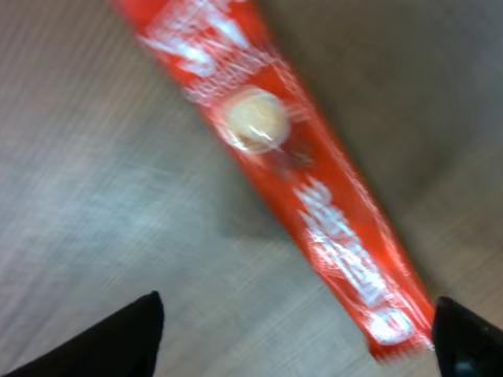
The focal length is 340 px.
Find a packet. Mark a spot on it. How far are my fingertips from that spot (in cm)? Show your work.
Where the fingertips would meet: at (297, 312), depth ~ 9.5 cm
Packet: at (206, 36), depth ~ 9.4 cm
Ahead = object depth - fingertip depth = 9.4 - 9.5 = -0.1 cm
Right of the fingertips ~ -2.5 cm
Down from the fingertips ~ -7.7 cm
Total distance = sqrt(ahead**2 + right**2 + down**2) = sqrt((-0.1)**2 + (-2.5)**2 + (-7.7)**2) = 8.1 cm
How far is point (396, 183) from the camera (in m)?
0.12
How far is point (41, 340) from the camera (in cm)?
14.7
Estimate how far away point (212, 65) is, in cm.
9.7
